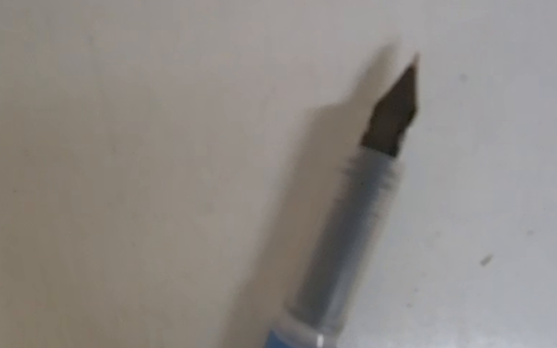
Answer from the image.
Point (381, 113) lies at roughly 8 cm from the camera.
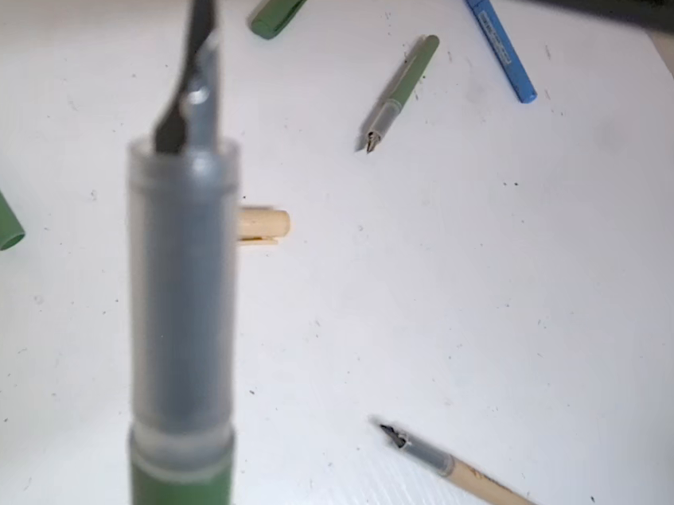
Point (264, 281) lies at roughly 27 cm from the camera.
